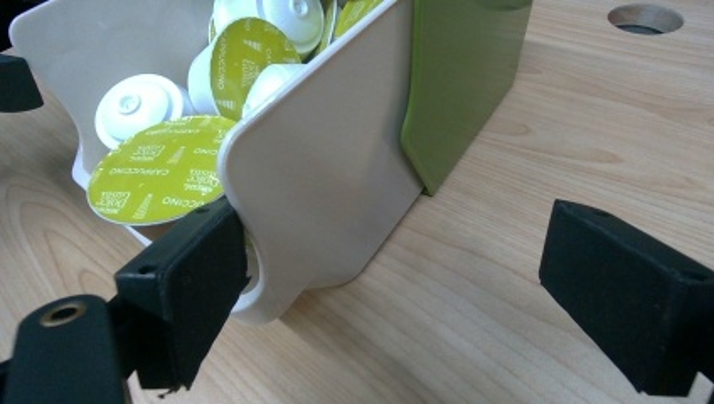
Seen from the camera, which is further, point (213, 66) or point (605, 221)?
point (213, 66)

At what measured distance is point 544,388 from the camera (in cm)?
13.9

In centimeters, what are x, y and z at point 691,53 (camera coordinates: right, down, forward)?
(23.1, -10.3, 25.1)

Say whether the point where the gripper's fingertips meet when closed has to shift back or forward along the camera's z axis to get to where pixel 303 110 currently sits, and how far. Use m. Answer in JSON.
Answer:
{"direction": "back", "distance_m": 0.029}

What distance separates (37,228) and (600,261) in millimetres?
292

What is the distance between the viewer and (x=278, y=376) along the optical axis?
0.154 meters

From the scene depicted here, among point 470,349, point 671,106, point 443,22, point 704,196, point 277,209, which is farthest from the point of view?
point 671,106

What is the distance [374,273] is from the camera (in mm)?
178

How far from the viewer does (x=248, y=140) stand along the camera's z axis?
7.5 centimetres

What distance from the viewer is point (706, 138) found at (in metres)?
0.204

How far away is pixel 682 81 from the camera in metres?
0.235

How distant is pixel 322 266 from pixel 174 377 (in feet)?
0.243

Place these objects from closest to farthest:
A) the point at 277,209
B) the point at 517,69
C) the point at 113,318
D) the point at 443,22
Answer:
1. the point at 113,318
2. the point at 277,209
3. the point at 443,22
4. the point at 517,69

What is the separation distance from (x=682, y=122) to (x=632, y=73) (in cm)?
5.3

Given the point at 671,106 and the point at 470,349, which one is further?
the point at 671,106

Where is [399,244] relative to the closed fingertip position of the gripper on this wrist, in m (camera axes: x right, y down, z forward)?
(0.013, 0.015, 0.074)

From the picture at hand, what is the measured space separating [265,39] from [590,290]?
15.1 cm

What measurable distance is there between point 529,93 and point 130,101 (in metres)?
0.234

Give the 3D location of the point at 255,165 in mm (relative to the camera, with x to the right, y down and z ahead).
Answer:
(-22, -8, 79)

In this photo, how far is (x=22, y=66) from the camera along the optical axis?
0.138 metres

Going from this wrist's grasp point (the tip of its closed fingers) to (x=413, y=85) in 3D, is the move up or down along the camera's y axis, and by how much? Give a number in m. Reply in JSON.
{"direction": "up", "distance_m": 0.047}

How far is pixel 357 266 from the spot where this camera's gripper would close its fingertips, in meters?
0.064

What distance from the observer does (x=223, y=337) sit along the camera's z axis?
167mm

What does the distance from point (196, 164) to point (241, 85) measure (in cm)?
5.4

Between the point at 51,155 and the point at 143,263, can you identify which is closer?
the point at 143,263

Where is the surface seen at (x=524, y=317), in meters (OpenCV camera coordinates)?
(0.072, 0.050, 0.156)

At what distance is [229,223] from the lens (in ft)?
0.263
